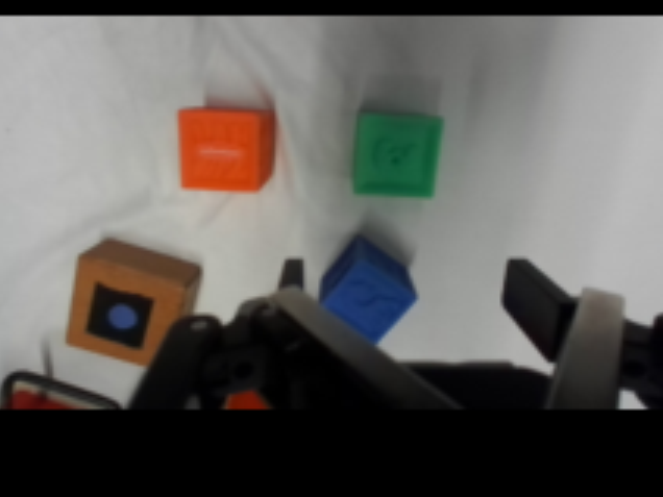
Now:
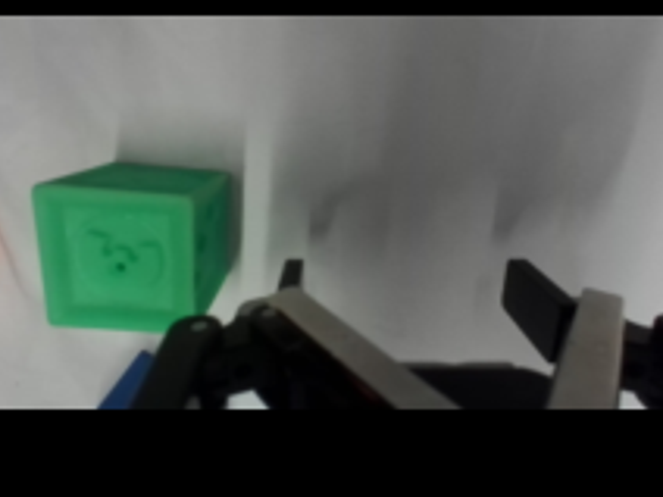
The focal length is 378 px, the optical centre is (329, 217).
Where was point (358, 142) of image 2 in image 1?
[503, 95]
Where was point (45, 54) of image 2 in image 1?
[325, 49]
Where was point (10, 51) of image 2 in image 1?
[306, 48]
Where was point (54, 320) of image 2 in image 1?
[356, 190]
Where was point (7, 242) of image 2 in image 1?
[285, 163]
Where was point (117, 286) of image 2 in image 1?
[390, 171]
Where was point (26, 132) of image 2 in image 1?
[307, 95]
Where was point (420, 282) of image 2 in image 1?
[536, 184]
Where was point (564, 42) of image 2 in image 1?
[630, 31]
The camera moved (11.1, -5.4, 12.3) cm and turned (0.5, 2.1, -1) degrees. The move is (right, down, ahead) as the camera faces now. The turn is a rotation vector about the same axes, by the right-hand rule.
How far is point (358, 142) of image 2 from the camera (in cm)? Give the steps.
Match in image 1: (503, 95)
Lens distortion: small
Corrected for the turn = (503, 95) rotated by (-0.5, -2.1, 1) degrees = (488, 103)
Shift in x = 488 - 358 = 130 px
Pixels from centre = 488 - 329 = 159 px
Depth = (focal length * move right - pixels from centre * move ahead) / shift = (378 * 11.1 - 159 * 12.3) / 130 = (4195.8 - 1955.7) / 130 = 2240.1 / 130 = 17.2 cm
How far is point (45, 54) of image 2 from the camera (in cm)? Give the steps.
Match in image 1: (325, 49)
Lens distortion: small
Corrected for the turn = (325, 49) rotated by (-0.5, -2.1, 1) degrees = (314, 53)
Shift in x = 314 - 45 = 269 px
Pixels from centre = 314 - 329 = -15 px
Depth = (focal length * move right - pixels from centre * move ahead) / shift = (378 * 11.1 - (-15) * 12.3) / 269 = (4195.8 - (-184.5)) / 269 = 4380.3 / 269 = 16.3 cm
